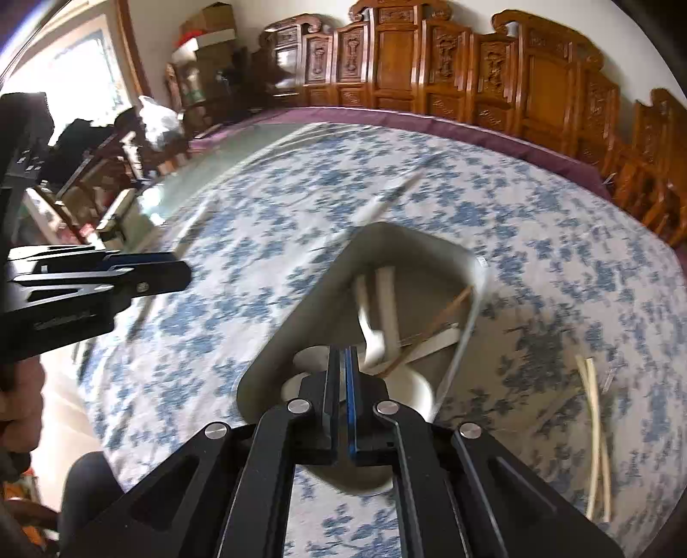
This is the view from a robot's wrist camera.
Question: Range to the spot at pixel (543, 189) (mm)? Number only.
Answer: 358

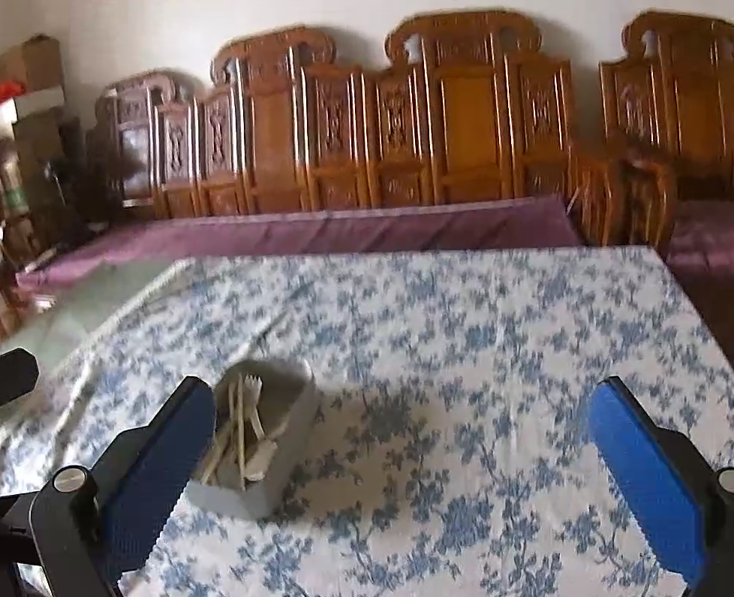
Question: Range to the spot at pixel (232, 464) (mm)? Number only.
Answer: 481

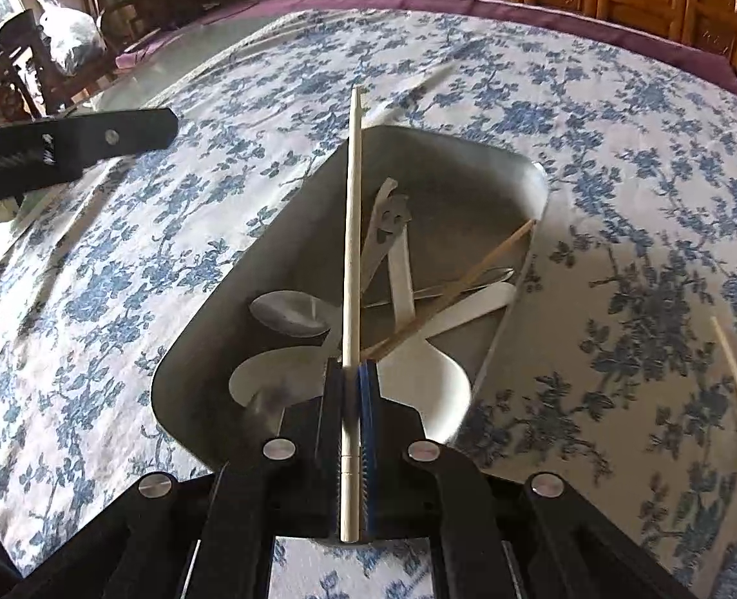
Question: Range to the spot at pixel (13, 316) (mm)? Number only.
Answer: 262

